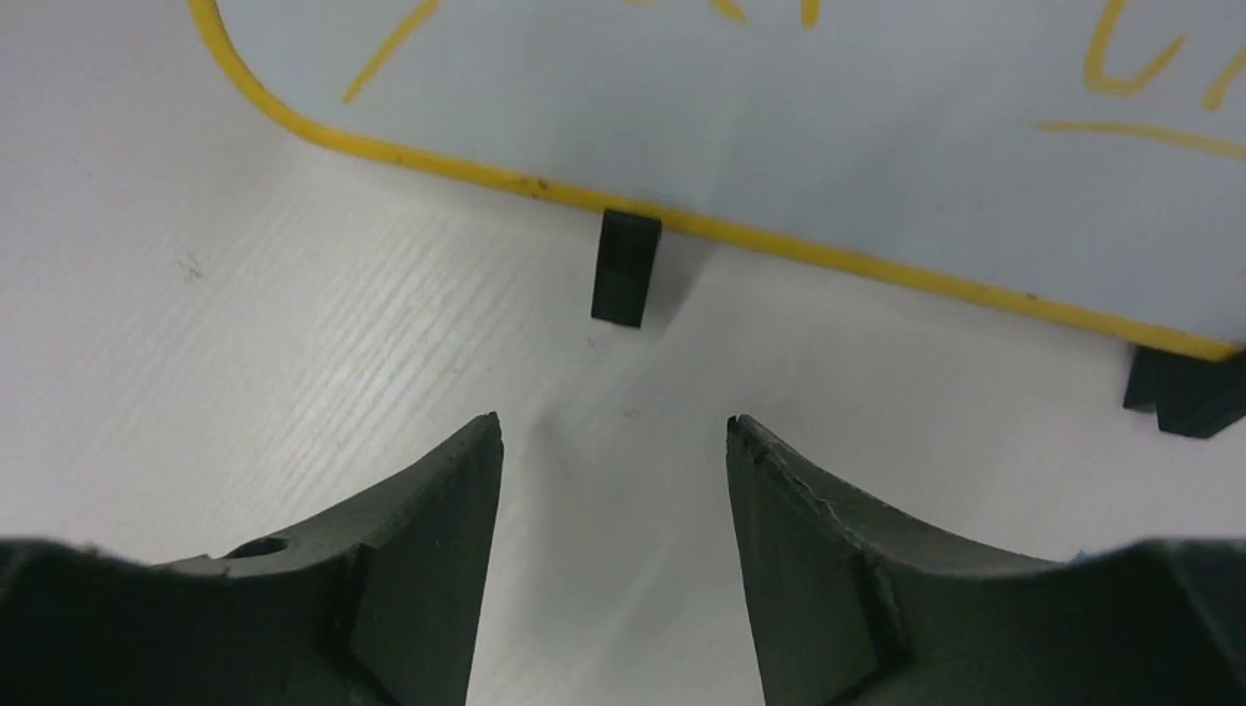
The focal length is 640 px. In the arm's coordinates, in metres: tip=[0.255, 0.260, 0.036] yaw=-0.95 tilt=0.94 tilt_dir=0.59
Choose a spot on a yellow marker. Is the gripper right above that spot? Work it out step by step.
Yellow marker: pixel (1101, 84)
Going straight down, the gripper lands at: (609, 420)
Error right in the image ≈ 0.085 m
Error up in the image ≈ 0.062 m
Image right, in the arm's axes = (cos(yaw), sin(yaw)) = (cos(-0.95), sin(-0.95)) = (0.582, -0.813)
Image up, in the arm's axes = (-sin(yaw), cos(yaw)) = (0.813, 0.582)
Move = error right × image right + error up × image up = 0.085 × (0.582, -0.813) + 0.062 × (0.813, 0.582) = (0.100, -0.033) m
New position = tip + move = (0.255, 0.260) + (0.100, -0.033) = (0.355, 0.227) m
Distance to move = √(0.100² + (-0.033)²) = 0.105 m
Lined up (within 0.02 m)? 0.105 ≥ 0.02, so no
